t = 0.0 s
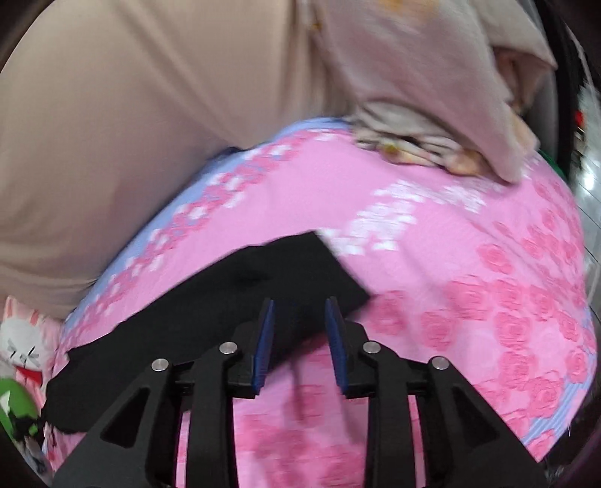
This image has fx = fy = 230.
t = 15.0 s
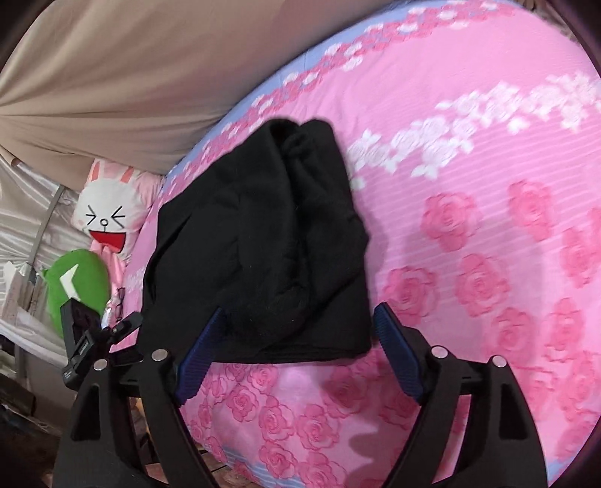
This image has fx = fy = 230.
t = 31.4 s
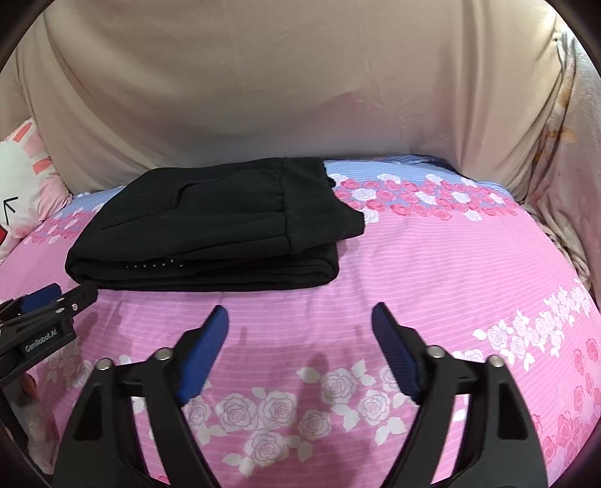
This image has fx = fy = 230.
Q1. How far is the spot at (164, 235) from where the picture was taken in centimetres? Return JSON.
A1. {"result_cm": 15.8}

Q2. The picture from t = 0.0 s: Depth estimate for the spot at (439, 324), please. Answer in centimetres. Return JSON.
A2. {"result_cm": 13.4}

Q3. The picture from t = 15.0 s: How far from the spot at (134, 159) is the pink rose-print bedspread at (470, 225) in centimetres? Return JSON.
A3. {"result_cm": 92.7}

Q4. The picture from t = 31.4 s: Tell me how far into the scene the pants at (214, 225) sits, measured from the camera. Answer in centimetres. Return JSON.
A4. {"result_cm": 16.5}

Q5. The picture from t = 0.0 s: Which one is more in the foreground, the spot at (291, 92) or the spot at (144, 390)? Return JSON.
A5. {"result": "spot at (144, 390)"}

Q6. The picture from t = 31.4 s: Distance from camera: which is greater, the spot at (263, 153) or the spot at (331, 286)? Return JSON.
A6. {"result": "spot at (263, 153)"}

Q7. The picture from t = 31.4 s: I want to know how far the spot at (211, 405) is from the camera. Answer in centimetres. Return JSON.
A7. {"result_cm": 11.3}

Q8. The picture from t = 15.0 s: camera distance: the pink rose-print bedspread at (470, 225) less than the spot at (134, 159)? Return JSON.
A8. {"result": true}

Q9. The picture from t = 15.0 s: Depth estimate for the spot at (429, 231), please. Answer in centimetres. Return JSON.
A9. {"result_cm": 12.2}

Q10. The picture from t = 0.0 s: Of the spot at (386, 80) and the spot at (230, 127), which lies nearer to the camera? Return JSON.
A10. {"result": "spot at (386, 80)"}

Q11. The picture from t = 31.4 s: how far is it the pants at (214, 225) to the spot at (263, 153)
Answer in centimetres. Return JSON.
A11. {"result_cm": 27.4}

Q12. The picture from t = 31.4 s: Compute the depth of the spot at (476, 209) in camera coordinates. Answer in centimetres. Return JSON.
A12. {"result_cm": 30.5}

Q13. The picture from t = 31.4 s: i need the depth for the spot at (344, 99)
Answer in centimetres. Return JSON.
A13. {"result_cm": 30.3}

